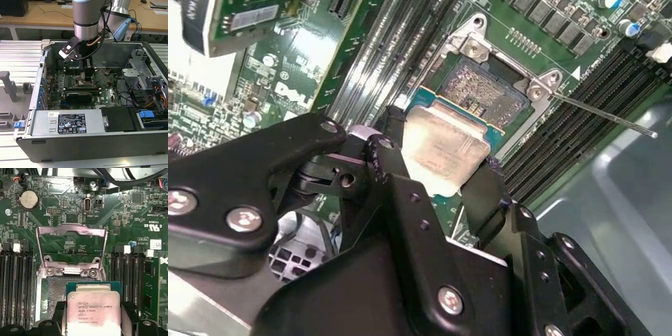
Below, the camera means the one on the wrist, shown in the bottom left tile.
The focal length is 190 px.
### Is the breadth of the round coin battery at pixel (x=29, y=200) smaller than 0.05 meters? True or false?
True

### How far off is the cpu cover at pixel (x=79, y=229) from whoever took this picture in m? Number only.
0.213

